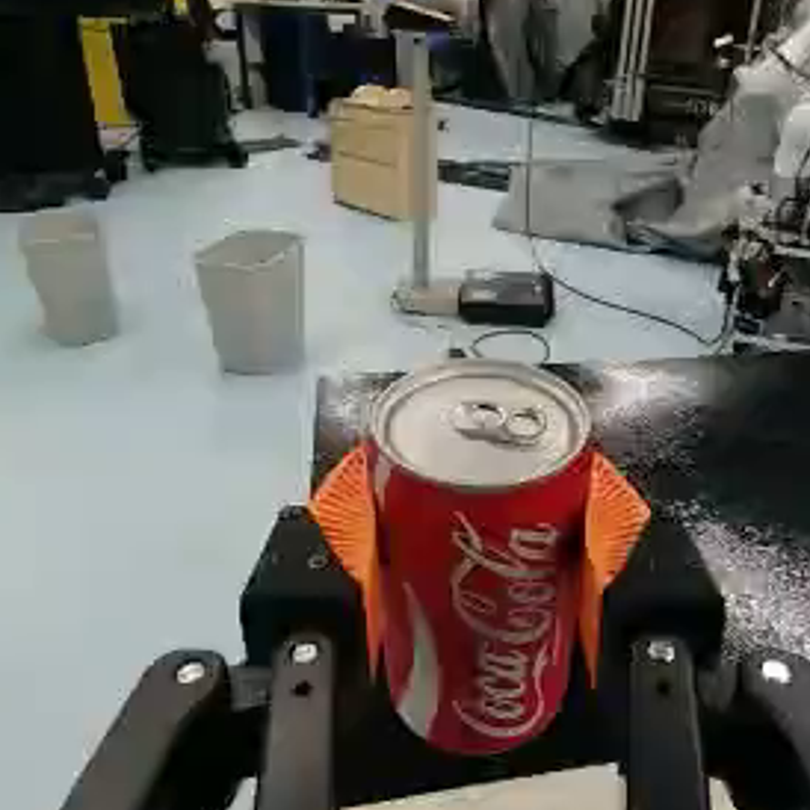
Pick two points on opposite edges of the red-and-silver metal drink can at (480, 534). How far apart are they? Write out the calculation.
Physical span ~ 12.0 cm
Endpoints: (480, 362), (480, 752)
Apparent span = 752 - 362 = 390 px
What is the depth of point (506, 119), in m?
6.808
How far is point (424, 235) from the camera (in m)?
2.639
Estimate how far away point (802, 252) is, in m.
2.261
